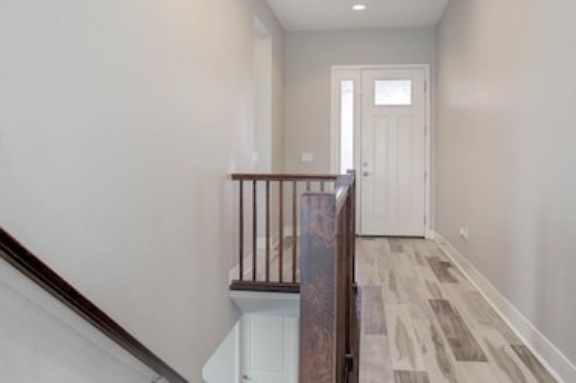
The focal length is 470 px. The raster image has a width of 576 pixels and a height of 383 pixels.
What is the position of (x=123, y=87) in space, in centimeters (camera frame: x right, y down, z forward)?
(-77, -49, 221)

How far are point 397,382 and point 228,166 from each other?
6.98ft

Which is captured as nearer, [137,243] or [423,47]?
[137,243]

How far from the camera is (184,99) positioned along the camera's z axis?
2965mm

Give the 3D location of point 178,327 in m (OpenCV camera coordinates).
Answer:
(-0.65, 0.80, 2.90)

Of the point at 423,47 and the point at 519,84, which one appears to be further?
the point at 423,47

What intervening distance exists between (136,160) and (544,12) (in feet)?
7.37

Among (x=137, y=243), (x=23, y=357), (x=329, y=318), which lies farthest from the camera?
(x=137, y=243)

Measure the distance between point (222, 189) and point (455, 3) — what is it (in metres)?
3.13

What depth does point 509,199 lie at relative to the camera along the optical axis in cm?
310

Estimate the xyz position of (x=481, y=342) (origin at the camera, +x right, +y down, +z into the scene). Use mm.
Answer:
(1133, 877, 2832)

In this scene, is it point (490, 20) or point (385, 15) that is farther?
point (385, 15)

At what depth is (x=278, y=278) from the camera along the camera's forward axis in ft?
13.3

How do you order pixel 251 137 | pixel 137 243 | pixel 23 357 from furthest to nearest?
1. pixel 251 137
2. pixel 137 243
3. pixel 23 357

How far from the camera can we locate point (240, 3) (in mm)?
4154

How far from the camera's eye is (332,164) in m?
6.37

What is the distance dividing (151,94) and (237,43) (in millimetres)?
1831

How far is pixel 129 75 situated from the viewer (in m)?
2.26

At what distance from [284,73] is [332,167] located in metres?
1.44

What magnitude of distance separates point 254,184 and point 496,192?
71.3 inches

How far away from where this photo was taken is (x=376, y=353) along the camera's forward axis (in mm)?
2700

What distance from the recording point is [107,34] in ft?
6.72

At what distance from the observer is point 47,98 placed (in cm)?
170
